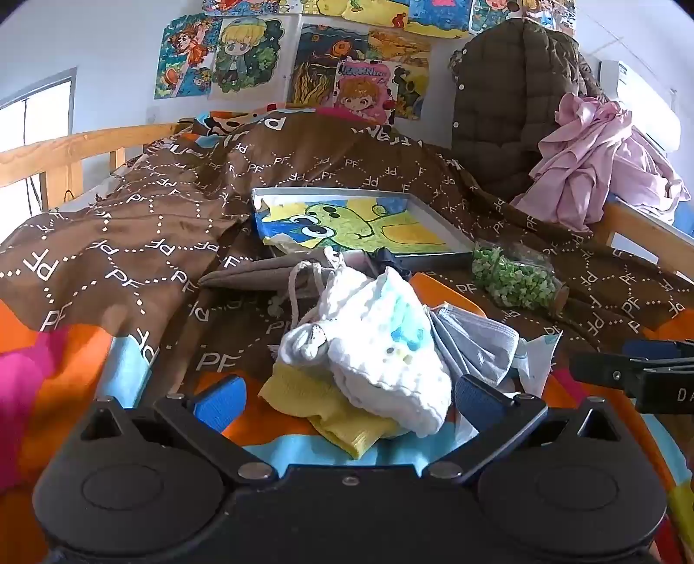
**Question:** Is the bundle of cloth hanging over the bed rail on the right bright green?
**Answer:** No, the cloth over the rail on the right is pink.

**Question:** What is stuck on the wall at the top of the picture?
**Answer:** Colourful cartoon pictures

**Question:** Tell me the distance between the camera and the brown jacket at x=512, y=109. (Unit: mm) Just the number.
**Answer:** 754

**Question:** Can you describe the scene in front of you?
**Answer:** I'm looking at a bed with wooden rails, covered by a brown bedspread with white lettering and colourful patches. A pile of cloth items lies in the middle, with a framed cartoon-like picture behind it and a clump of green leaves to the right. Colourful pictures cover the wall at the back, and a dark puffy jacket and pink cloth are on the right.

